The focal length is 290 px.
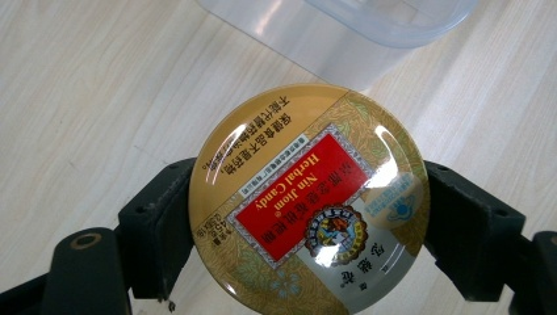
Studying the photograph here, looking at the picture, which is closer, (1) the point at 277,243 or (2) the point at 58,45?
(1) the point at 277,243

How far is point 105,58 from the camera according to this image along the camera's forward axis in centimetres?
23.0

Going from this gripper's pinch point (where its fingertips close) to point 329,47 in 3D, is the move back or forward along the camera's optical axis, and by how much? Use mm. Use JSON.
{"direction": "forward", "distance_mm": 93}

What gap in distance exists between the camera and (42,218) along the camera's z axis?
0.716ft

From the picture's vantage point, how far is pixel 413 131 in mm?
229

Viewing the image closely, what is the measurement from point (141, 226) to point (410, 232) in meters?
0.069

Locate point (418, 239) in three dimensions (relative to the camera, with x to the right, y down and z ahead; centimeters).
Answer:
(3.9, 2.3, 7.8)

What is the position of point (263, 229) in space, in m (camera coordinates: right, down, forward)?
(-0.004, 0.020, 0.077)

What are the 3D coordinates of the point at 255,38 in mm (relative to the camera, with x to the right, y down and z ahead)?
(-18, -96, 231)

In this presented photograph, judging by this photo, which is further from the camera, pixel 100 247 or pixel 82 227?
pixel 82 227

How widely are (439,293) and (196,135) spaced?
22.7 cm

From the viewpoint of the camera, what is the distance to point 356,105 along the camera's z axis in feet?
0.253

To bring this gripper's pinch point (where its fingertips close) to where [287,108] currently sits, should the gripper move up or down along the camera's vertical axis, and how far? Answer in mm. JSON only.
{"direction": "up", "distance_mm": 20}

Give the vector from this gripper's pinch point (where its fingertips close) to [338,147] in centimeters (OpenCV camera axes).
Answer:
(0.6, -0.9, -3.6)

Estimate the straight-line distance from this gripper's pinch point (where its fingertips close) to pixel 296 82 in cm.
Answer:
13.7

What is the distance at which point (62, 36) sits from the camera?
0.230 metres

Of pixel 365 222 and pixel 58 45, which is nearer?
pixel 365 222

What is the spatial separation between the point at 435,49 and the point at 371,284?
0.747 ft

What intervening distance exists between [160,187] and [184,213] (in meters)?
0.011

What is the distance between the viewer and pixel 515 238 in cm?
6.6

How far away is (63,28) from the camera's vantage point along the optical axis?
23.1 centimetres

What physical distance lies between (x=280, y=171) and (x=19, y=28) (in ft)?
0.927

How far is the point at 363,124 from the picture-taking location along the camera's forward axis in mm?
77

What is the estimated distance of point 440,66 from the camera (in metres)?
0.234

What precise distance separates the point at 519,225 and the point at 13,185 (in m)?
0.304
